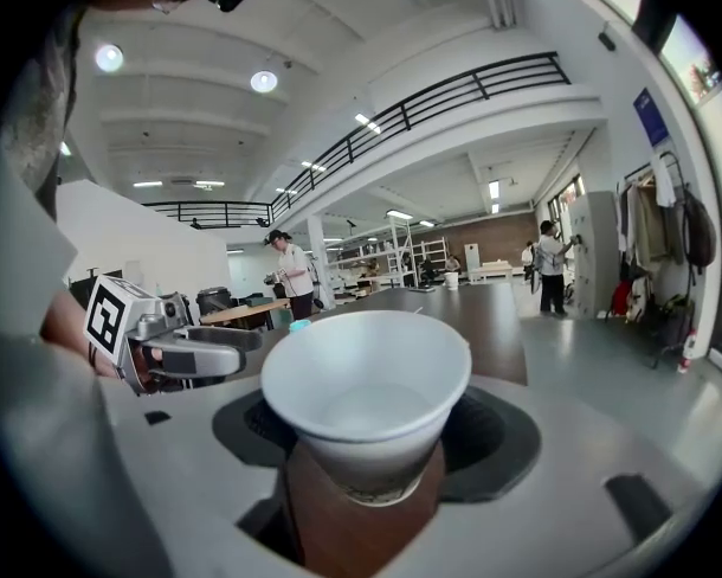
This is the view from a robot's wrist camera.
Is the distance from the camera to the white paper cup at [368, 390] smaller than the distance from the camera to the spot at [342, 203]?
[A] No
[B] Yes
B

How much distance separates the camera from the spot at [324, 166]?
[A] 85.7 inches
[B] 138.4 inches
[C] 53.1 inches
B

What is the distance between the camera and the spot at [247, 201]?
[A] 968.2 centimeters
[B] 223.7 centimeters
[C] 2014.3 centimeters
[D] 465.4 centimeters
D

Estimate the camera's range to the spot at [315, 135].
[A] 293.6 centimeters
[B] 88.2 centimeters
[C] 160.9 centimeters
A

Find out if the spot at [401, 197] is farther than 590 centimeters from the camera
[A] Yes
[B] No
B

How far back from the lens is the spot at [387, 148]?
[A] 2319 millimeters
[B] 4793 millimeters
A

